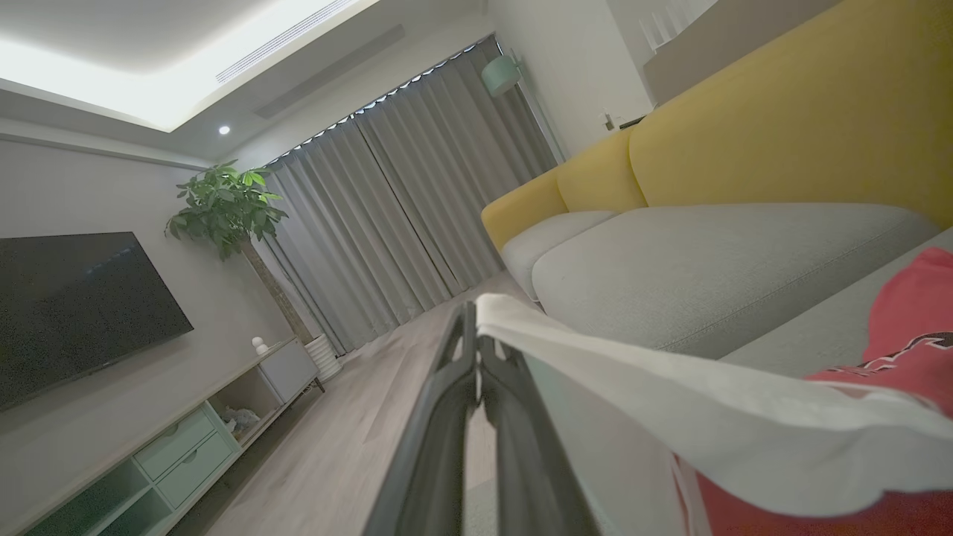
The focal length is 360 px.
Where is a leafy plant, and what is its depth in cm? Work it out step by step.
Pixel: (229, 213)
Endpoints: (203, 170), (240, 252)
Apparent span = sqrt((240 - 203)^2 + (252 - 170)^2) = 90 px
Actual span ≈ 67.8 cm
Depth = focal length * actual span / apparent span = 360 * 67.8 / 90 = 271.2 cm
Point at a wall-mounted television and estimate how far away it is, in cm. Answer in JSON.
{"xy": [91, 310], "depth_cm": 171.1}
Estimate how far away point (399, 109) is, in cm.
348.8
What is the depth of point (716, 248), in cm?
70.3
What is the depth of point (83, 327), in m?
1.632
